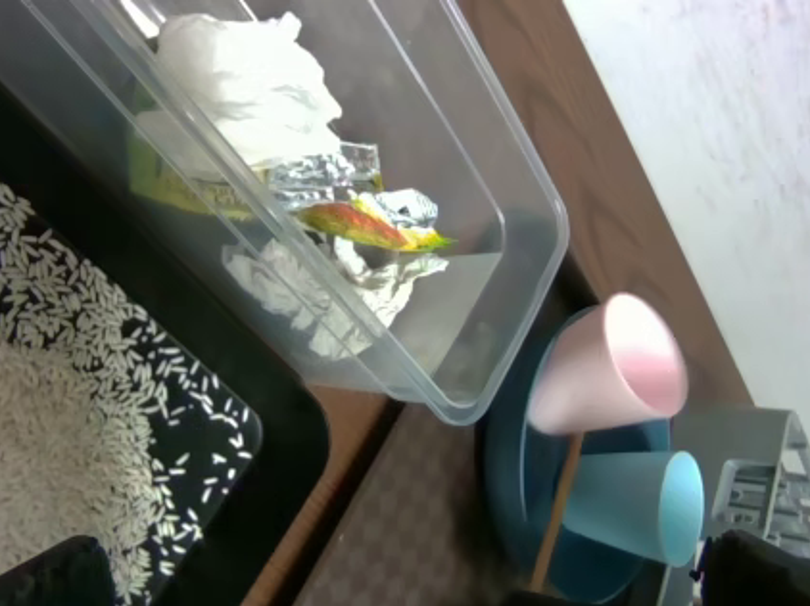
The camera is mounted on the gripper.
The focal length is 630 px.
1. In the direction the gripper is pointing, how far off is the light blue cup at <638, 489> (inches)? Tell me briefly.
Roughly 9.9 inches ahead of the tips.
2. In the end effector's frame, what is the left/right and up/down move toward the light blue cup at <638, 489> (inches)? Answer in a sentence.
It's 6.0 inches right and 7.4 inches down.
